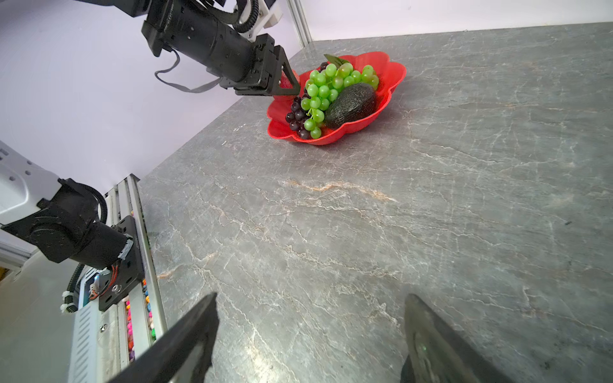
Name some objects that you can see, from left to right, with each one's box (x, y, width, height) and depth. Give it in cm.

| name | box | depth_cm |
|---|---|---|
| red fruit bowl | [267, 52, 139, 93] | 36.9 |
| dark purple grape bunch | [285, 97, 26, 42] | 39.7 |
| dark green avocado | [325, 83, 51, 47] | 32.6 |

